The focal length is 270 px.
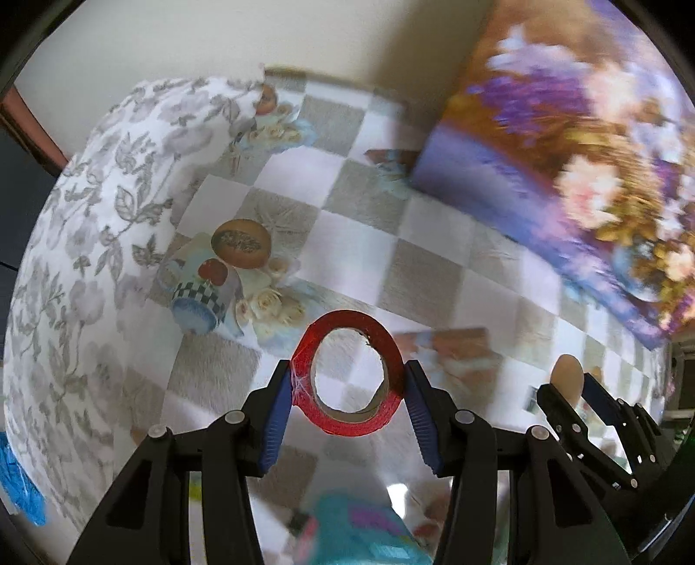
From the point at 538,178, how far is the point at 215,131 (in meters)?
0.315

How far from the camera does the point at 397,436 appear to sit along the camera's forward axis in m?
0.187

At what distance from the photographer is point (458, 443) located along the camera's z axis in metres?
0.066

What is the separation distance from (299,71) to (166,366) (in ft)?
0.950

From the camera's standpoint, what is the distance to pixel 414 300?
0.208 metres

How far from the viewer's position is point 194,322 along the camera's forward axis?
7.25 inches

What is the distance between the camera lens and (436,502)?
179mm

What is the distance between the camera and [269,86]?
0.677 feet

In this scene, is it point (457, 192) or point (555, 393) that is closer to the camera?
point (555, 393)

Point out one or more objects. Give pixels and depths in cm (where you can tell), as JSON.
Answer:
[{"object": "checkered tablecloth", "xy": [356, 226], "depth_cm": 21.3}, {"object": "red tape roll", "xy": [347, 374], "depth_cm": 19.2}, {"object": "grey leaf-patterned cushion", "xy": [86, 261]}]

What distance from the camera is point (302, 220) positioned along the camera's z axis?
0.686ft

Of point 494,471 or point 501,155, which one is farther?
point 501,155

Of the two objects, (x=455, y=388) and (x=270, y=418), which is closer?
(x=270, y=418)

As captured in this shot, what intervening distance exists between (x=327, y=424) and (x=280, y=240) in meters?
0.145

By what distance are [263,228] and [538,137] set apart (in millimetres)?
234

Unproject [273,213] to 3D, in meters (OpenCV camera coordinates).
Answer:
(-0.061, -0.071, 0.207)

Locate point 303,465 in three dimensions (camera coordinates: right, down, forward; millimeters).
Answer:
(-33, 128, 175)

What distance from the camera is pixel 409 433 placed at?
7.44 inches
